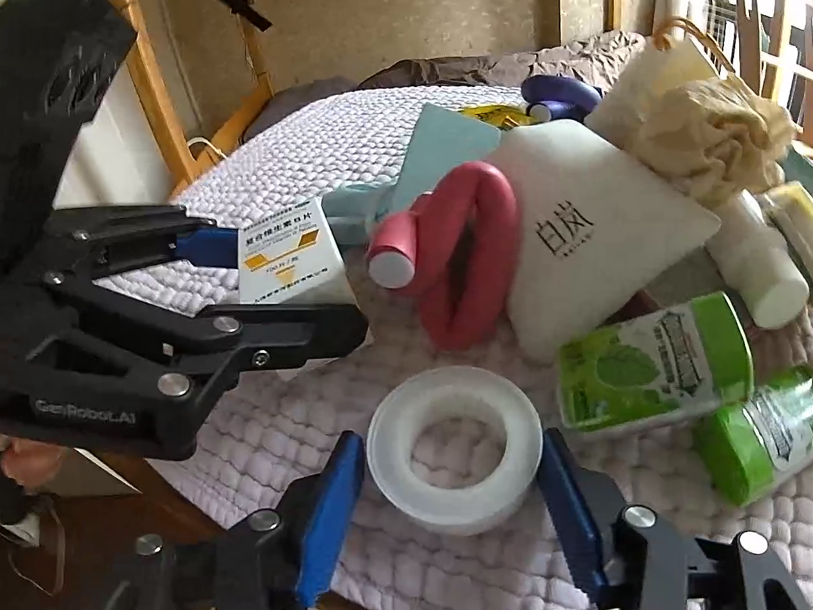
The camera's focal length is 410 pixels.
What depth does the camera see the white bottle at (748, 250) at? Tell me briefly.

11.6 centimeters from the camera.

Teleop here, how wide is the white tape roll at (444, 393) so I can set the jaws? Tell me briefly.

Around 5.1 centimeters across.

What's the range from the camera to the white tape roll at (444, 393)? Answer in a sentence.

Its depth is about 12.8 centimeters.

